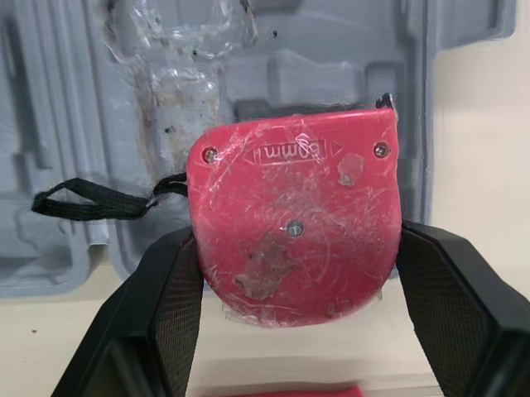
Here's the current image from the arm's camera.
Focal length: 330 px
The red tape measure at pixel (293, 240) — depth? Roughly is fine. 9 centimeters
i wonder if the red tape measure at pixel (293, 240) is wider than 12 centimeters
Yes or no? no
